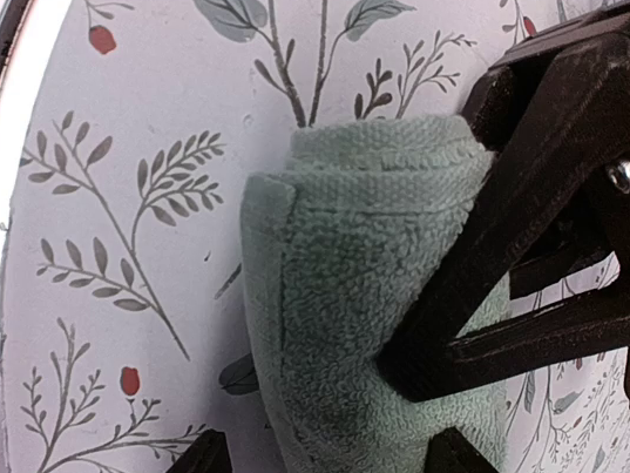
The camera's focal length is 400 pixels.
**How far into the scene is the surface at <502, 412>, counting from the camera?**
About 3.6 inches

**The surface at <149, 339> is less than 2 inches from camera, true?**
No

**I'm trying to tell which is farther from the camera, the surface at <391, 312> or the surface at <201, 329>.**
The surface at <201, 329>

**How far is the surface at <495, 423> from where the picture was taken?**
About 3.5 inches

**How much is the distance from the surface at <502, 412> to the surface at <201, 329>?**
About 3.3 inches

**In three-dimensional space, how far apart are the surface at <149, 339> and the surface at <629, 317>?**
About 4.4 inches

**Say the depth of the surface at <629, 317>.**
About 2.5 inches

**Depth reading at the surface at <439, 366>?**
About 3.1 inches

